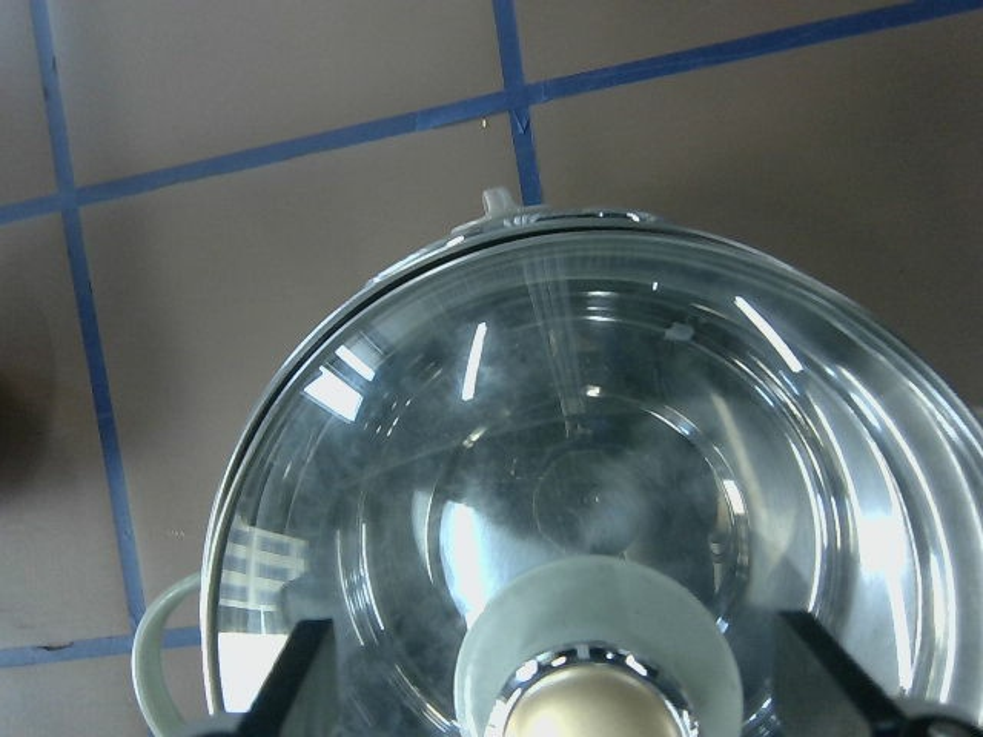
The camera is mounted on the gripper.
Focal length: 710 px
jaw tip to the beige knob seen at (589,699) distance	2.2 cm.
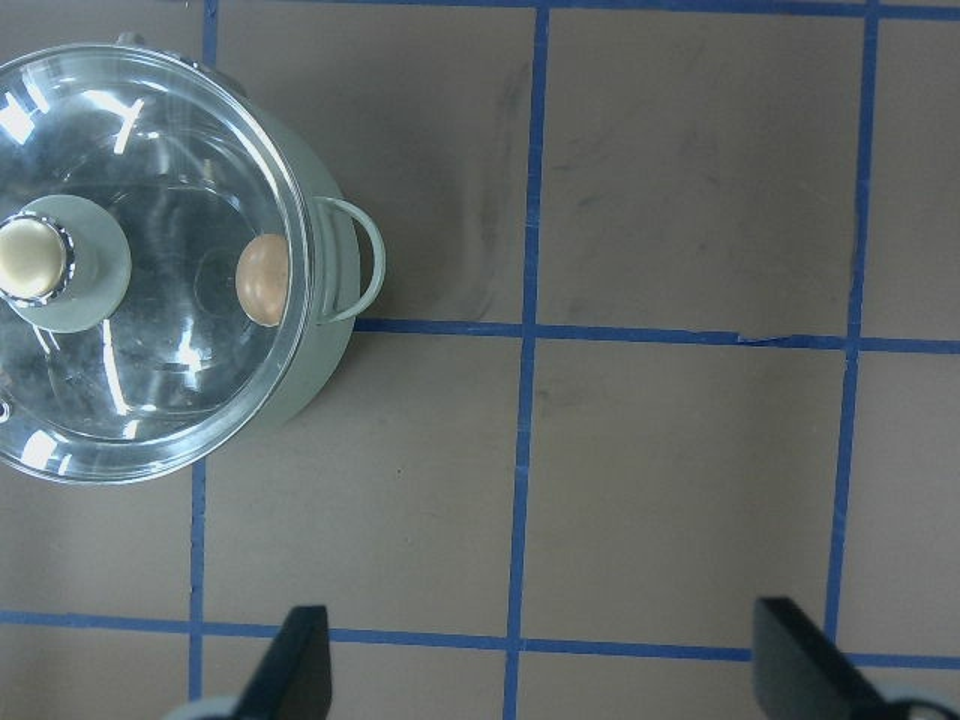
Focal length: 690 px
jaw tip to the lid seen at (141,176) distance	41.8 cm.
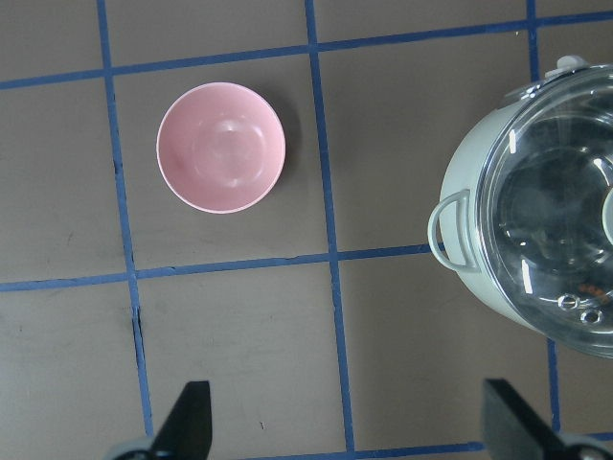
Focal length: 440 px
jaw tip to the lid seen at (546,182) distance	37.9 cm.
